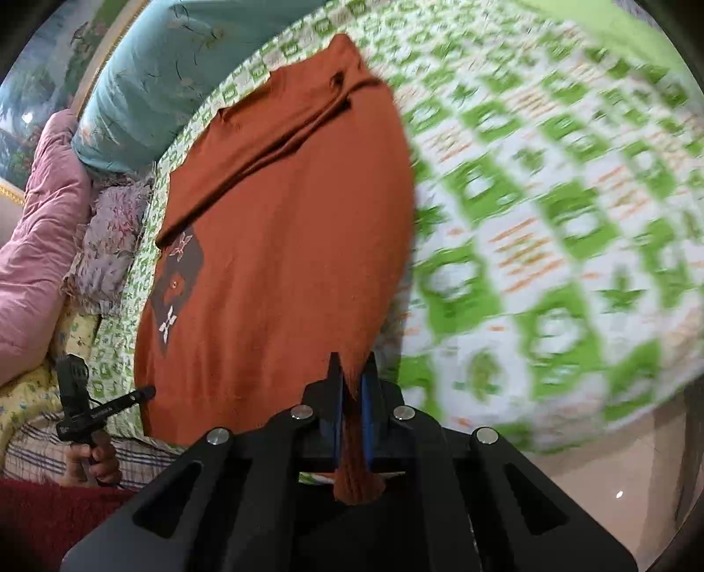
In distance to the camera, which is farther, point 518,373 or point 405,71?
point 405,71

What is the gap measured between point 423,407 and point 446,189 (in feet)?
0.411

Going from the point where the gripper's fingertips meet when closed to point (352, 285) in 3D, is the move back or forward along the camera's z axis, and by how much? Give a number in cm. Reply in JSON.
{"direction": "forward", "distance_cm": 2.4}

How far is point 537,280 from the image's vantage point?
0.355 ft

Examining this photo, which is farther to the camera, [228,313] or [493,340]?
[228,313]

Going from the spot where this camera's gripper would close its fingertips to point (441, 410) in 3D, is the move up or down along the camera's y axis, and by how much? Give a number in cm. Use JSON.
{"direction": "down", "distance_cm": 2.2}

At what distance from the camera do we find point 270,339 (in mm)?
191

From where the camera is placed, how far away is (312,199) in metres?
0.215

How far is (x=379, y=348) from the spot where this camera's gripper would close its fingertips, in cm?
2.6

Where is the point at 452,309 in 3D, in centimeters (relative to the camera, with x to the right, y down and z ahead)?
(5.2, 0.9, 13.0)

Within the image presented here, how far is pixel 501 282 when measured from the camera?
0.119 metres

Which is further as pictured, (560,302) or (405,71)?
(405,71)

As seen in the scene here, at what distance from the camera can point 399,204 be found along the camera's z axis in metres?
0.157

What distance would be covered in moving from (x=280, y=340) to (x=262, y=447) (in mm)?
127

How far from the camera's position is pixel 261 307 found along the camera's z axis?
20.4 centimetres

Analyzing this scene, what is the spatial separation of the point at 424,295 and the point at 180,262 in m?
0.330

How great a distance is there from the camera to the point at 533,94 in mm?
128

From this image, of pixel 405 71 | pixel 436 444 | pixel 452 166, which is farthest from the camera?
pixel 405 71

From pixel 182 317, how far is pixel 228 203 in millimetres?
149

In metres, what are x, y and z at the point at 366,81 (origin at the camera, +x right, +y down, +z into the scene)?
(0.019, -0.222, 0.224)

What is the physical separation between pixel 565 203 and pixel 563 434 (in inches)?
4.55

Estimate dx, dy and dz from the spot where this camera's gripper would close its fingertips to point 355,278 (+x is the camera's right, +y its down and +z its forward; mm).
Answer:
(2, -44, 24)

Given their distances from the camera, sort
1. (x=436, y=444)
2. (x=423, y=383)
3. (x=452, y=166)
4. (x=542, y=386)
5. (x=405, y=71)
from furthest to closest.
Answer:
(x=405, y=71), (x=452, y=166), (x=423, y=383), (x=542, y=386), (x=436, y=444)

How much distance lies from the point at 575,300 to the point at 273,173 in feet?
0.961

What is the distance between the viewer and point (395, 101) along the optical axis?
0.212m

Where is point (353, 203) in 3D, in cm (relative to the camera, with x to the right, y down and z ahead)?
(0.3, -6.1, 18.1)

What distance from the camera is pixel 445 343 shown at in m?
0.128
